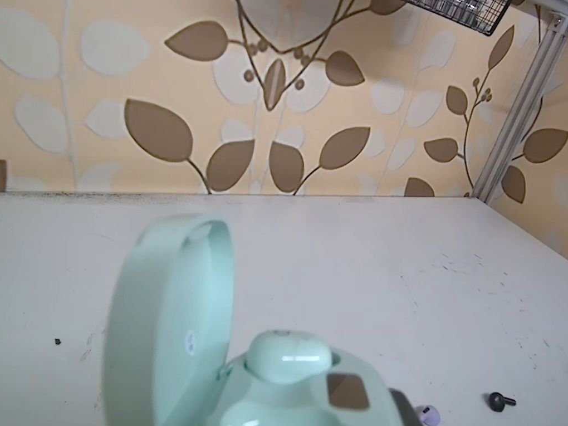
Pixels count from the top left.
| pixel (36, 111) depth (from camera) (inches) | 19.4 |
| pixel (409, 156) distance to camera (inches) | 30.6 |
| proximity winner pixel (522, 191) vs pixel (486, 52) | pixel (486, 52) |
